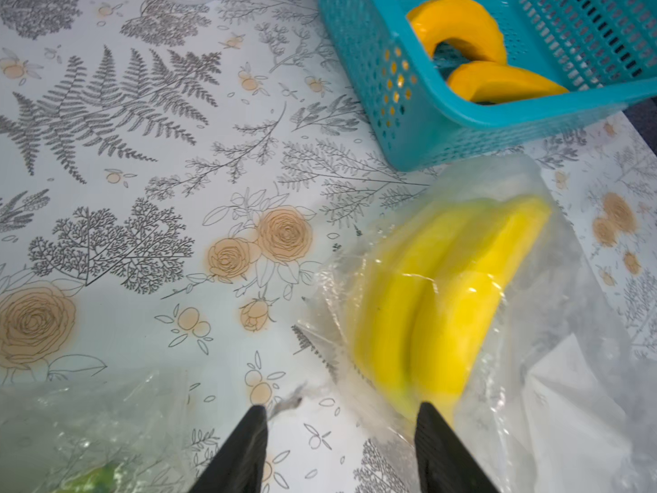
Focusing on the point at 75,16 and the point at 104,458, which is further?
the point at 75,16

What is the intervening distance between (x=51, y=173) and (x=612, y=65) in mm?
531

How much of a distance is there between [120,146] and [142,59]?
0.076 metres

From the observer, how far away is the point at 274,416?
180 mm

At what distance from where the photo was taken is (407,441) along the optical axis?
0.082m

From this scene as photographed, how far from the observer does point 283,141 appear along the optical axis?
24.7 cm

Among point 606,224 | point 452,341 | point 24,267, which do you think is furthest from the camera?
point 606,224

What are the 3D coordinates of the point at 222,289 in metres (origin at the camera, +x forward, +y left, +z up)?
(0.198, 0.068, -0.026)

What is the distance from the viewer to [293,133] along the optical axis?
0.826 feet

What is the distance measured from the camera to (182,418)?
169 mm

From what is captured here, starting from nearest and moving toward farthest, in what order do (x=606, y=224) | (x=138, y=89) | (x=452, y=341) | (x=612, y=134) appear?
(x=452, y=341) → (x=138, y=89) → (x=606, y=224) → (x=612, y=134)

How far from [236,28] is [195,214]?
0.175 metres

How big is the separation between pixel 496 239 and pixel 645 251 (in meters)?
0.293

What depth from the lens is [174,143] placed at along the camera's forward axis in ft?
0.733

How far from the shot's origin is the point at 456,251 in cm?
16.3

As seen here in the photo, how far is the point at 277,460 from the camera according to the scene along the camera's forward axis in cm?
17.3

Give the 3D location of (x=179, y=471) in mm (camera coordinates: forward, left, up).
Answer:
(161, 78, -110)

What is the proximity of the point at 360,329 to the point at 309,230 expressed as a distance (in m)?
0.085

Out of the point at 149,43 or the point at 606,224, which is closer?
the point at 149,43

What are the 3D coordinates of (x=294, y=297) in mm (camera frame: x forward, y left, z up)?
(207, 22, -32)

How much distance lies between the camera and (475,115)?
6.08 inches

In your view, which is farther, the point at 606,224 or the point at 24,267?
the point at 606,224

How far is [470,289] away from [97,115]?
26.3 cm
